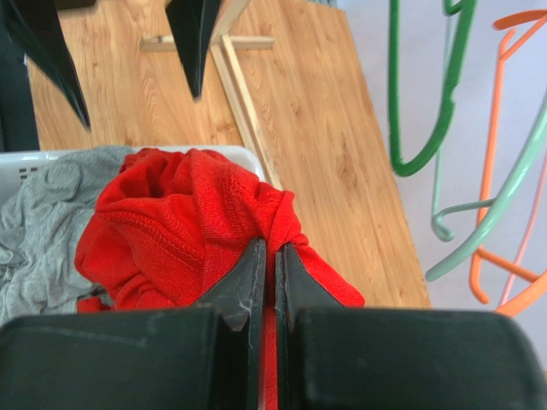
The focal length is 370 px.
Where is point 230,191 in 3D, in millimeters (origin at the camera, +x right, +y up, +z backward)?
(-17, 5, -149)

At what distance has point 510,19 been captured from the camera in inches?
25.08

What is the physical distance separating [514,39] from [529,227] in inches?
13.19

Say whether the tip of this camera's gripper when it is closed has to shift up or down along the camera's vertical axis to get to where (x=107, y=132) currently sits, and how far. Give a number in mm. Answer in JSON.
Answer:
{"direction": "up", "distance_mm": 124}

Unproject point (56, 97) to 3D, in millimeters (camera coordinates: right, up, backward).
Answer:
(-305, 152, -513)

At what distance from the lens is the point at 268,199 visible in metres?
0.14

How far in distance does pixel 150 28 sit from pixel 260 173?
32.8 centimetres

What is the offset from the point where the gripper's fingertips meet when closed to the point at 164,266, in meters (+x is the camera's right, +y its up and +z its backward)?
(-0.048, -0.010, -0.010)

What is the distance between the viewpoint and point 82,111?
255mm

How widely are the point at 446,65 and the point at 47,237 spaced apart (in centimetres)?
75.1

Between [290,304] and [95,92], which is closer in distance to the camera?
[290,304]

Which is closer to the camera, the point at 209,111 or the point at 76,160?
the point at 76,160

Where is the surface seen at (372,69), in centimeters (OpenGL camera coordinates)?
(24.0, 32.7, -88.3)

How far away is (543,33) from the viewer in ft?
1.98

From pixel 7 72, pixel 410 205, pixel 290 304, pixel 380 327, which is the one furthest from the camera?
pixel 410 205

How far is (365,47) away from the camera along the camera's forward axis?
0.89 m

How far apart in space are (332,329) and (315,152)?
2.402 ft

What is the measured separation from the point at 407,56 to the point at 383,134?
0.585ft

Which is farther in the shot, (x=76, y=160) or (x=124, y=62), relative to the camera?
(x=124, y=62)

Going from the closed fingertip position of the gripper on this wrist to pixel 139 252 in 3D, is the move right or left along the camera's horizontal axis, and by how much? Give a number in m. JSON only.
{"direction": "left", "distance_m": 0.059}

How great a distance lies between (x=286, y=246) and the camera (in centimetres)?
13.0

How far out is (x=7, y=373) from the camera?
0.03 metres

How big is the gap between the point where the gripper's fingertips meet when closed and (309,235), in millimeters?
546

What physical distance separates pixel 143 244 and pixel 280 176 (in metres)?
0.53

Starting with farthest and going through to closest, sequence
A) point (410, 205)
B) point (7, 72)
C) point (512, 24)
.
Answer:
point (410, 205), point (512, 24), point (7, 72)

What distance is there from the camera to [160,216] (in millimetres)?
157

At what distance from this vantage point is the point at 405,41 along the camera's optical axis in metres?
0.80
